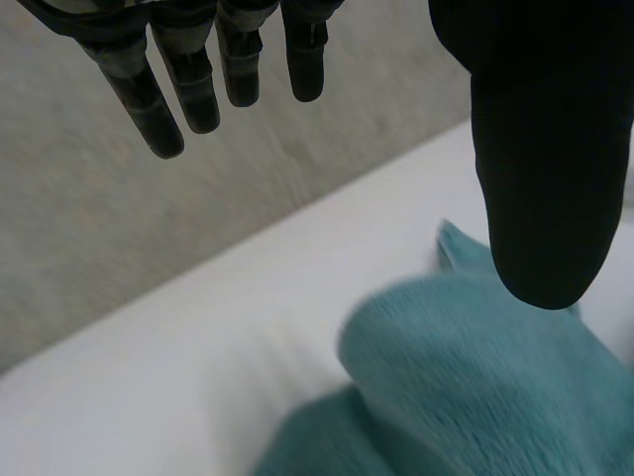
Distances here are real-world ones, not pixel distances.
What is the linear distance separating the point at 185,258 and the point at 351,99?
40.4 cm

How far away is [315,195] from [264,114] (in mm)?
171

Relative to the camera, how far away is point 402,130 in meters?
0.77

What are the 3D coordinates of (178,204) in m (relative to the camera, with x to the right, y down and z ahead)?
(-0.223, -0.059, 0.623)

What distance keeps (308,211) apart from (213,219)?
16.2 centimetres

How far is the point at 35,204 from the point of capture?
0.54 meters

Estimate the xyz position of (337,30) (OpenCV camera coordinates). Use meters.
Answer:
(0.033, -0.358, 0.656)

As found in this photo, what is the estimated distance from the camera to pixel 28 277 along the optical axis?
0.56 metres

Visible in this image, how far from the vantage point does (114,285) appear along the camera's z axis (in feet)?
2.01

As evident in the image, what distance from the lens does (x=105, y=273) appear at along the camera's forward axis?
603mm

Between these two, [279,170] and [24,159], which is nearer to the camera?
[24,159]

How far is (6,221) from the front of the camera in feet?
1.73

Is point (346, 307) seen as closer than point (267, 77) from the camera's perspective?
Yes

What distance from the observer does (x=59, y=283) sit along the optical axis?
577 millimetres

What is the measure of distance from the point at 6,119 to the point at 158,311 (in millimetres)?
315

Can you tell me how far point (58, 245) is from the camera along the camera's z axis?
22.14 inches

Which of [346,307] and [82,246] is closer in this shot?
[346,307]

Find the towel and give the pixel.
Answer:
[466,387]
